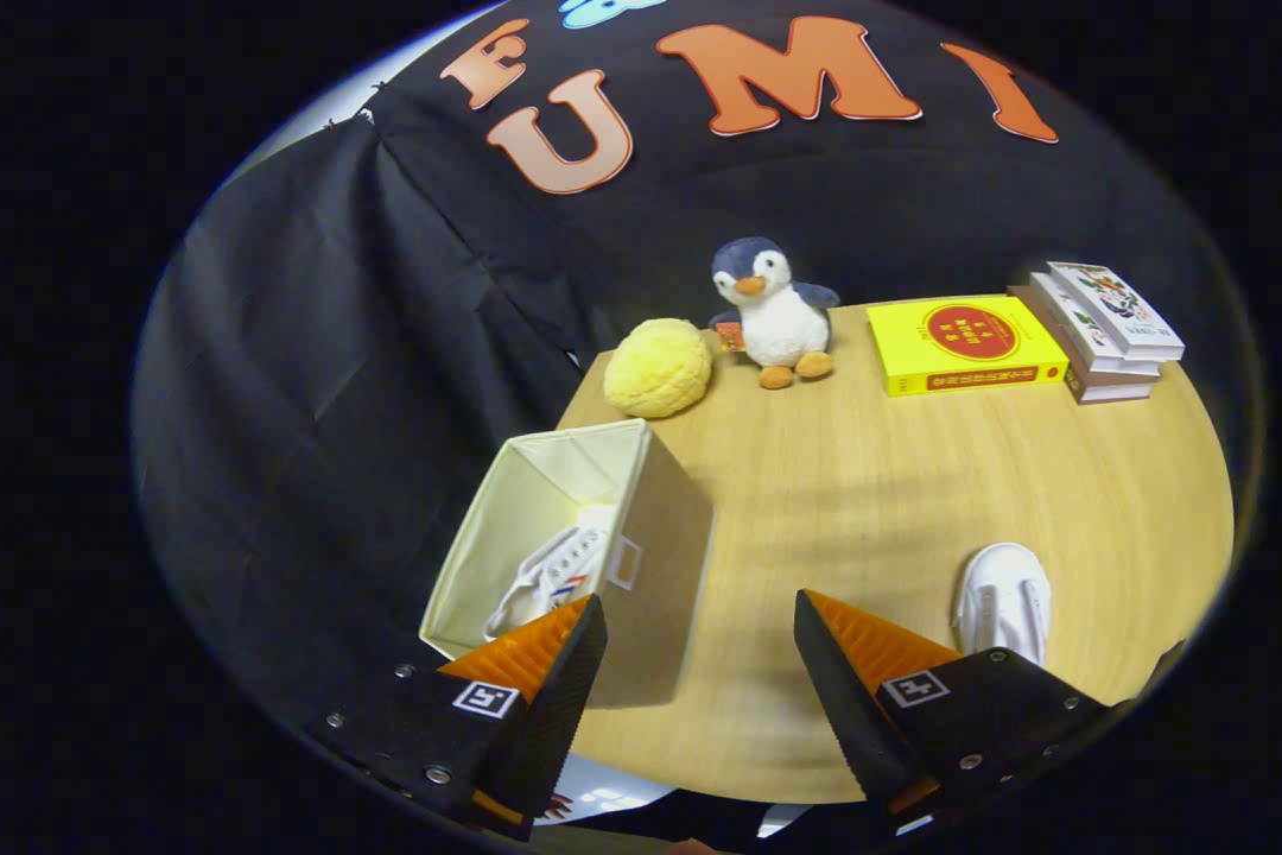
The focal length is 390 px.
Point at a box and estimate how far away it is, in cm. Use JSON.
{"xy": [586, 473], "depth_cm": 40.3}
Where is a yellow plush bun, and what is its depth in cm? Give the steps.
Pixel: (660, 360)
Opposite edges: (607, 368), (711, 368)
Span in the image = 711 - 607 = 104 px
Real span: about 14.5 cm
Distance from the camera = focal length * real span / span in the image = 390 * 14.5 / 104 = 54.4 cm
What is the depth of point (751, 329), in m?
0.493
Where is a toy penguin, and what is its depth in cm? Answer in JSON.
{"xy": [781, 306], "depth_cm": 45.6}
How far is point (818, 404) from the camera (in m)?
0.476
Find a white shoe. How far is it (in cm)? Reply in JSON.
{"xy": [1003, 597], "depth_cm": 19.9}
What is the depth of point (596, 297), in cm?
88.6
